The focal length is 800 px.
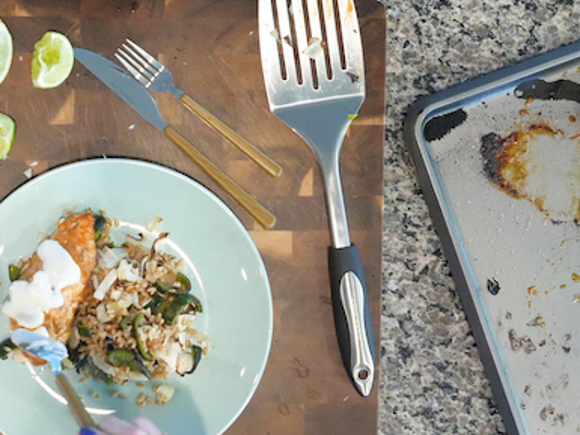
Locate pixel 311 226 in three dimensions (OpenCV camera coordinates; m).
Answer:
(0.02, 0.01, 1.01)

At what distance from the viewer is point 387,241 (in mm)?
1057

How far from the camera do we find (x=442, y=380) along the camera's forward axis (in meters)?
1.08

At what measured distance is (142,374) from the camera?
0.95m

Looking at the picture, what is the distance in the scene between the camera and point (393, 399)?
3.50ft

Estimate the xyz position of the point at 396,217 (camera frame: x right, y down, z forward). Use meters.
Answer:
(0.13, 0.00, 1.06)

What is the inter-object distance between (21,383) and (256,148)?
0.40 meters

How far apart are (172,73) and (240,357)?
35 centimetres

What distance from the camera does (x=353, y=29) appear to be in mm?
1010

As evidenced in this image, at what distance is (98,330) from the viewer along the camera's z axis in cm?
93

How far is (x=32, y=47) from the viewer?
3.09ft

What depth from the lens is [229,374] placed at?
961 mm

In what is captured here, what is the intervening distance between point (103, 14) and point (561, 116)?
0.59 meters

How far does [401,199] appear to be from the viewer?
106 centimetres

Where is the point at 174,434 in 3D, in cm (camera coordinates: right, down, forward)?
(-14, 26, 96)

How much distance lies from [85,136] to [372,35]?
37 cm

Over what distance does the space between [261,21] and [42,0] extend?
27 cm

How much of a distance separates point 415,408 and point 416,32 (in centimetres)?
48
